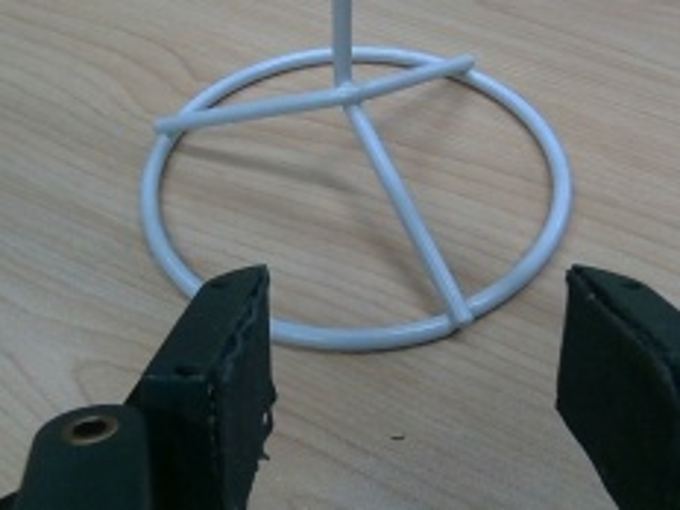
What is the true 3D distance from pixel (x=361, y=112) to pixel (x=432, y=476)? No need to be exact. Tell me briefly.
Roughly 104 mm in a straight line.
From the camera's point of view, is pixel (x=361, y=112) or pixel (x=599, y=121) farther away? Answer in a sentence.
I think pixel (x=599, y=121).
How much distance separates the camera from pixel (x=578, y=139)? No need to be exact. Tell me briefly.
216 mm or so.
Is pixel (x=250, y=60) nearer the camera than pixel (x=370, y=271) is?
no
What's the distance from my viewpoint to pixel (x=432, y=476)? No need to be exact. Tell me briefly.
143 mm from the camera.
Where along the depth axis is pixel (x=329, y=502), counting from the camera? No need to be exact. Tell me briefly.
Somewhere near 141 mm.
